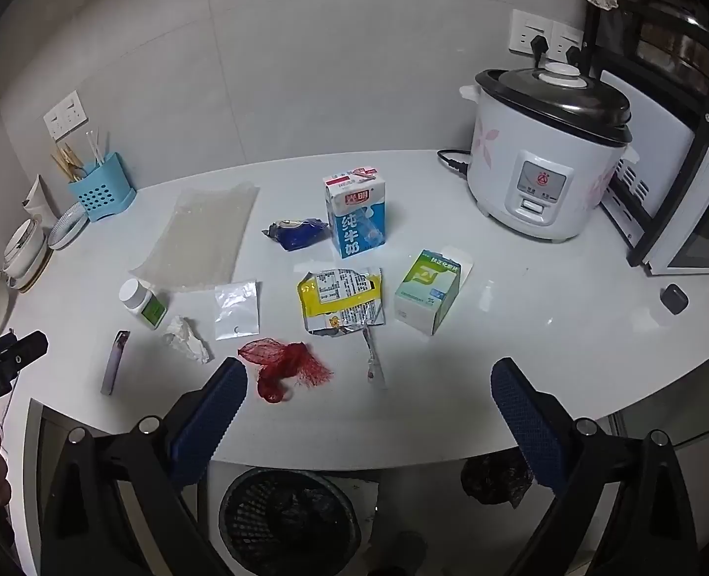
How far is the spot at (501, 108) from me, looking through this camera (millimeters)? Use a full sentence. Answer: The distance from the camera to the spot at (501, 108) is 289 millimeters.
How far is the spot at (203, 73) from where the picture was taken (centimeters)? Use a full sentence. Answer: Looking through the camera, the spot at (203, 73) is about 40.2 centimeters away.
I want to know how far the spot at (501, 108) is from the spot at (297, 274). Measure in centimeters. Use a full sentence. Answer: The spot at (501, 108) and the spot at (297, 274) are 33.8 centimeters apart.
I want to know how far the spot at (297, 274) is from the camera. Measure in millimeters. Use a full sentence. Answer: In this image, the depth of the spot at (297, 274) is roughly 395 millimeters.
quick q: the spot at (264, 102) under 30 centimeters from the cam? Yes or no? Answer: No.
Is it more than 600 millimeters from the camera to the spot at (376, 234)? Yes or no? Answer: No.
